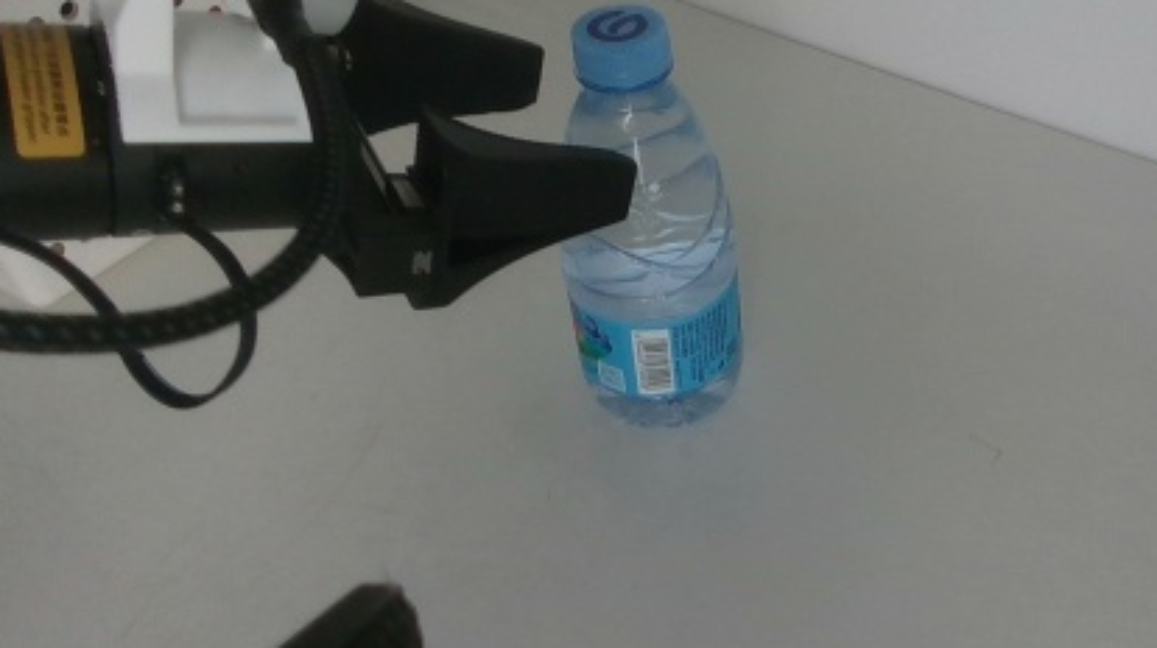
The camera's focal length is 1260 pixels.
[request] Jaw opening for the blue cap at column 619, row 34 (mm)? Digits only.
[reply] 30
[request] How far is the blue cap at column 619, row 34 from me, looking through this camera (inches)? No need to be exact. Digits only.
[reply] 16
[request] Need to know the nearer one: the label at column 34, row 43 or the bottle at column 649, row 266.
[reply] label
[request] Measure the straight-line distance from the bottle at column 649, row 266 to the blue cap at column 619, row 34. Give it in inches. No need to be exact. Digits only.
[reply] 3
